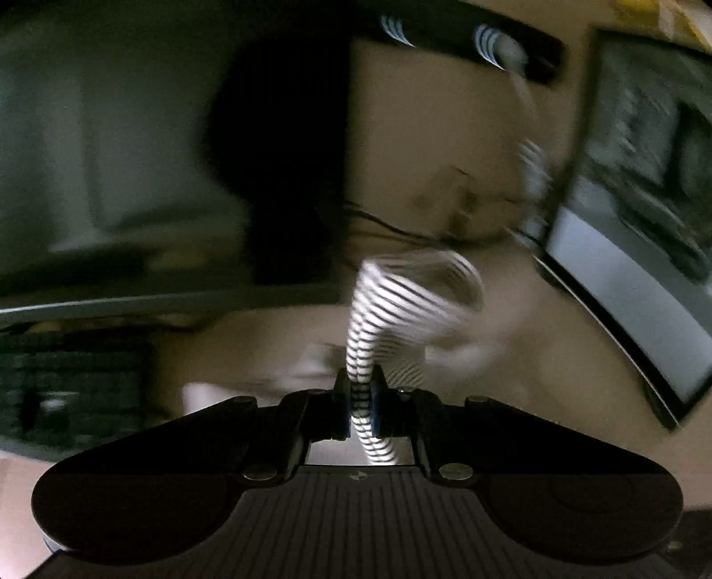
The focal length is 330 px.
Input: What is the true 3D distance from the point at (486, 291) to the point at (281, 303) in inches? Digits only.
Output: 11.4
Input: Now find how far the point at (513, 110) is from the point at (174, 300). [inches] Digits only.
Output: 19.0
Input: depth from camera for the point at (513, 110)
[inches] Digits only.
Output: 15.4
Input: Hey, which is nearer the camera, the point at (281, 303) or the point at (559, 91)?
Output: point at (281, 303)
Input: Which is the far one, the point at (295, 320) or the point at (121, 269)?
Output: point at (295, 320)
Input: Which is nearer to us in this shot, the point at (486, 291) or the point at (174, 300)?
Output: point at (174, 300)
